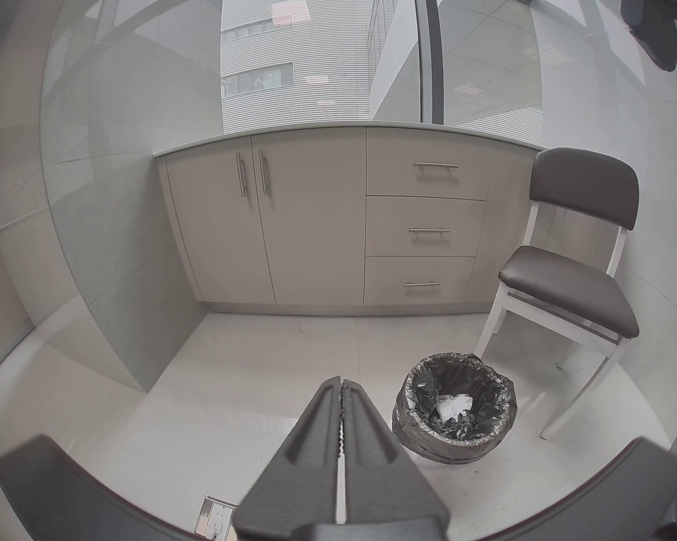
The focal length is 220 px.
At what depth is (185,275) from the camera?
85.7cm

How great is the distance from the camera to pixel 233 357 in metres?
0.785

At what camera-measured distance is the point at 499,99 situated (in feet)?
2.704

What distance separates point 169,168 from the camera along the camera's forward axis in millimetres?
651

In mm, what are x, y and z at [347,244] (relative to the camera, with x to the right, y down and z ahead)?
(33, -94, 783)

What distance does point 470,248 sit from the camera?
76.9 cm

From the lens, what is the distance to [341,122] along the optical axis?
0.587 metres

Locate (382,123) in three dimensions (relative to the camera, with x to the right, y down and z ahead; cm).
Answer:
(13.6, -45.5, 58.4)

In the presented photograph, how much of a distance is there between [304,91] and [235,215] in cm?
78.1

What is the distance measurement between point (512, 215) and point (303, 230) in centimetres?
81.4

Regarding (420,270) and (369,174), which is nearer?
(369,174)

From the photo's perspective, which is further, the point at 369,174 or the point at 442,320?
the point at 442,320

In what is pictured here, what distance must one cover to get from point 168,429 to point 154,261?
59.9 cm

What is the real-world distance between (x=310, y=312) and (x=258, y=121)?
3.506 feet

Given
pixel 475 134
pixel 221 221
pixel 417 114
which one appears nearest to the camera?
pixel 475 134

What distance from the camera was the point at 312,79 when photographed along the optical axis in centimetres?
89.8

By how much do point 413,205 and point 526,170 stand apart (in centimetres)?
48.0

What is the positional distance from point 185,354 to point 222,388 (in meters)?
0.278

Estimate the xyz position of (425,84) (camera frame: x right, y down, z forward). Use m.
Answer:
(0.448, -0.961, 0.858)

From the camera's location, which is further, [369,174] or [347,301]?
[347,301]

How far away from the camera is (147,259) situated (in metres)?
0.639

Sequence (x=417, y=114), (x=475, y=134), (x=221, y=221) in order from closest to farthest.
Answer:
(x=475, y=134) → (x=221, y=221) → (x=417, y=114)

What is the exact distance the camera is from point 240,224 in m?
0.755
